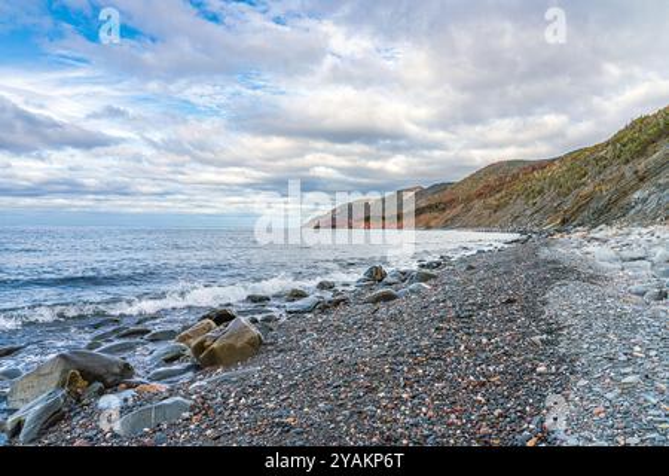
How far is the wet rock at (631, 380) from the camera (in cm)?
486.1
